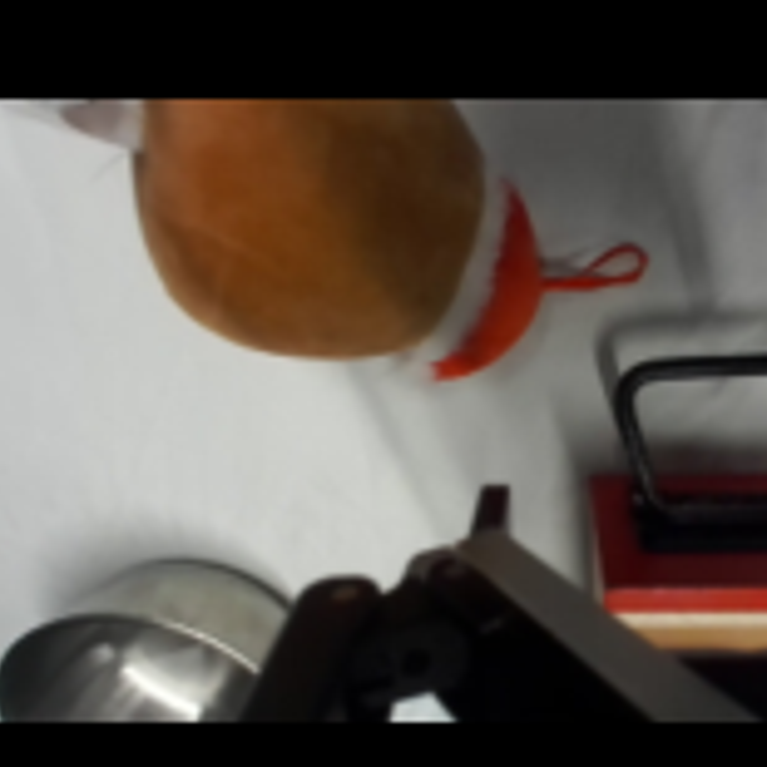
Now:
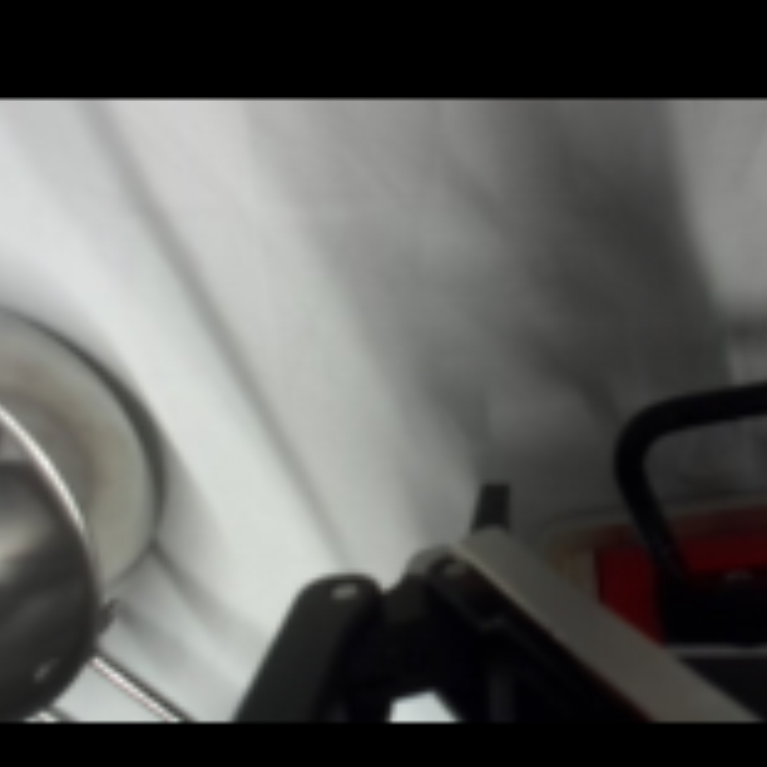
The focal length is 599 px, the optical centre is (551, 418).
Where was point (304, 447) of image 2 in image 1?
hidden
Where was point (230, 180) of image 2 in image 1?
[366, 508]
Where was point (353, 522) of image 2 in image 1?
hidden
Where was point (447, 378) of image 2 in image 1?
hidden
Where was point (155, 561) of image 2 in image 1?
hidden
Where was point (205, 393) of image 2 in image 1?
hidden
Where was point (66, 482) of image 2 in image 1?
hidden
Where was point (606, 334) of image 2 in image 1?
[590, 579]
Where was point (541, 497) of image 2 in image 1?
hidden
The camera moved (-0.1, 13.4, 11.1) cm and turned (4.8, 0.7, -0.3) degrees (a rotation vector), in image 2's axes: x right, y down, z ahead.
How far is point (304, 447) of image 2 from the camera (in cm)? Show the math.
In image 1: hidden, so can't triangulate
Depth by eye ≈ 19.8 cm
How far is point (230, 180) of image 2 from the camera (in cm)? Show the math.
In image 1: (366, 508)
Lens distortion: small
Corrected for the turn = (366, 508) rotated by (-4.8, -0.7, 0.3) degrees = (354, 560)
Parallax in y = 560 - 180 = 380 px
Pixels from centre = 560 - 418 = 142 px
Depth = (focal length × move down - pixels from centre × move ahead) / parallax = (599 × 13.4 - 142 × 11.1) / 380 = (8026.6 - 1576.2) / 380 = 6450.4 / 380 = 17.0 cm
